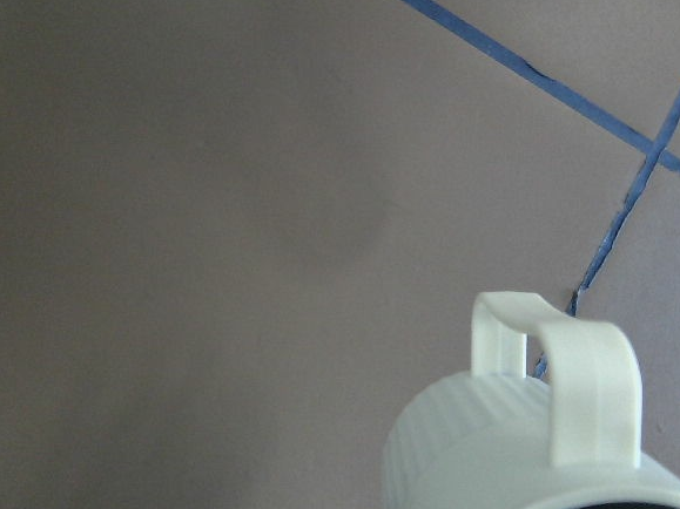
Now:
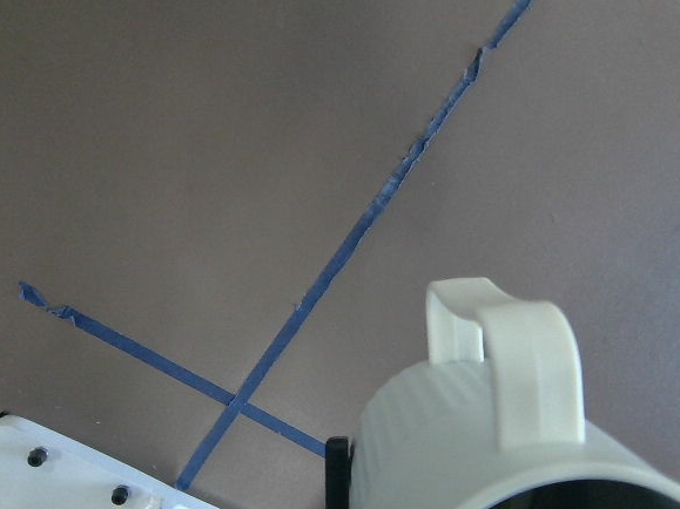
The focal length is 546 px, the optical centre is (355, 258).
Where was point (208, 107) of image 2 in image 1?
[334, 388]
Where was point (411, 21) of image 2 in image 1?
[512, 279]
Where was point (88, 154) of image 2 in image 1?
[223, 453]
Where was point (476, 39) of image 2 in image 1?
[571, 284]
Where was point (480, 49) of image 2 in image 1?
[576, 292]
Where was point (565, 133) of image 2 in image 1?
[661, 350]
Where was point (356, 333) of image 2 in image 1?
out of view
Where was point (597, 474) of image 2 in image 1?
moved
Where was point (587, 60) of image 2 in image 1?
[671, 284]
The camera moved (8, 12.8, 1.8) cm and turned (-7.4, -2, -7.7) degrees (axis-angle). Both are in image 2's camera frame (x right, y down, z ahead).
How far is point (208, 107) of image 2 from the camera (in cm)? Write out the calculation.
Match in image 1: (334, 388)
Lens distortion: small
Corrected for the turn = (334, 388) rotated by (7.4, 2, 7.7) degrees = (341, 313)
Parallax in y = 313 - 107 = 206 px
Pixels from centre = 313 - 258 = 55 px
Depth = (focal length * move down - pixels from centre * move ahead) / parallax = (546 * 12.8 - 55 * 1.8) / 206 = (6988.8 - 99) / 206 = 6889.8 / 206 = 33.4 cm
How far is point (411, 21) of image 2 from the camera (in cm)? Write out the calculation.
Match in image 1: (512, 279)
Lens distortion: small
Corrected for the turn = (512, 279) rotated by (7.4, 2, 7.7) degrees = (533, 231)
Parallax in y = 231 - 21 = 210 px
Pixels from centre = 231 - 258 = -27 px
Depth = (focal length * move down - pixels from centre * move ahead) / parallax = (546 * 12.8 - (-27) * 1.8) / 210 = (6988.8 - (-48.6)) / 210 = 7037.4 / 210 = 33.5 cm
